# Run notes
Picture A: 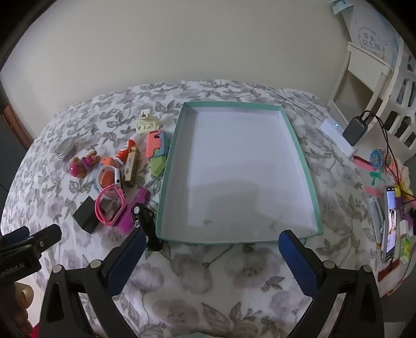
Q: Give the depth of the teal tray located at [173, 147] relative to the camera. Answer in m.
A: 0.274
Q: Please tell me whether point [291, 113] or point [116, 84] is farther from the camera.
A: point [116, 84]
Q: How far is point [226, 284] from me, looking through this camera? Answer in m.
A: 0.181
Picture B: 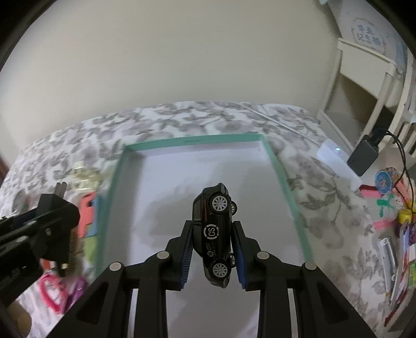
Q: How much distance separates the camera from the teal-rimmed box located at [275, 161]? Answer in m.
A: 0.215
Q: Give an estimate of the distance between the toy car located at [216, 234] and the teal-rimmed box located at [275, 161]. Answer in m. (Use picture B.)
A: 0.164
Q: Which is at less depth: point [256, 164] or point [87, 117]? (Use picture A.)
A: point [256, 164]
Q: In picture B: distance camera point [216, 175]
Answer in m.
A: 0.231
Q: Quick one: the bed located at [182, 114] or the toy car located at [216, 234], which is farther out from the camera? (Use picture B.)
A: bed
